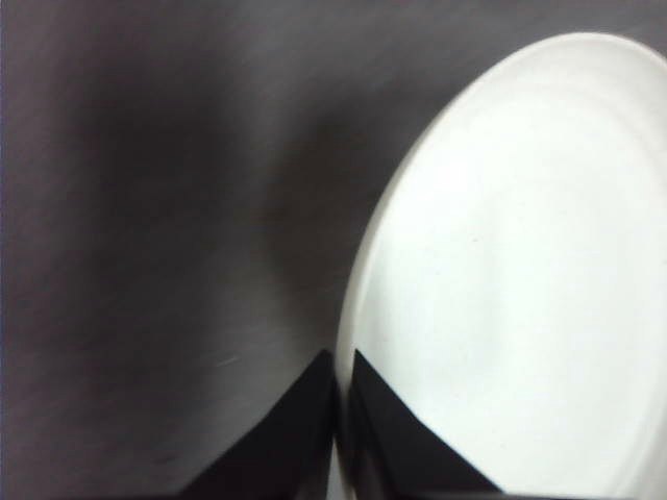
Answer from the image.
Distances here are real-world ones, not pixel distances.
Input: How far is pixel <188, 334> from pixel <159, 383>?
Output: Looks like 24 mm.
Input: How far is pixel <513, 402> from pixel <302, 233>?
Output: Looks like 130 mm.
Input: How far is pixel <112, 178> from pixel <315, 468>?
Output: Looks like 182 mm.
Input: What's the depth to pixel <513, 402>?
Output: That's 162 mm.
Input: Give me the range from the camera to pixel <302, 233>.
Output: Roughly 246 mm.
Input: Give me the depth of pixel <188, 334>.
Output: Looks like 219 mm.
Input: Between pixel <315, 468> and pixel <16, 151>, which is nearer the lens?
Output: The nearer one is pixel <315, 468>.
